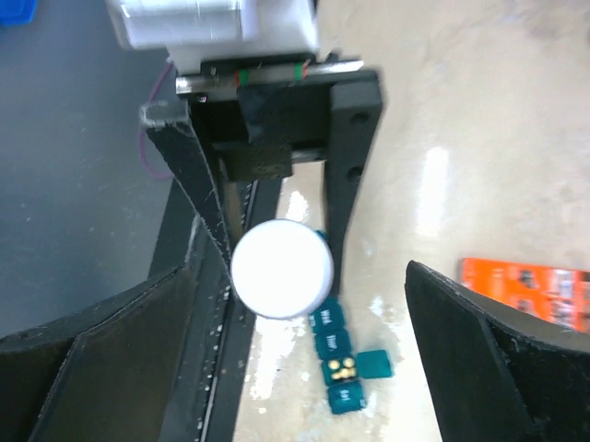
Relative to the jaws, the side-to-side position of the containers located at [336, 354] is 1.5in to the right.
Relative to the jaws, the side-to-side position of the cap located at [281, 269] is 0.3in to the left.
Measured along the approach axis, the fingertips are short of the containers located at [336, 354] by 2.5in.
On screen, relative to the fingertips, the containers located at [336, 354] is lower.
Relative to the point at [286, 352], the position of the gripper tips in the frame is higher.
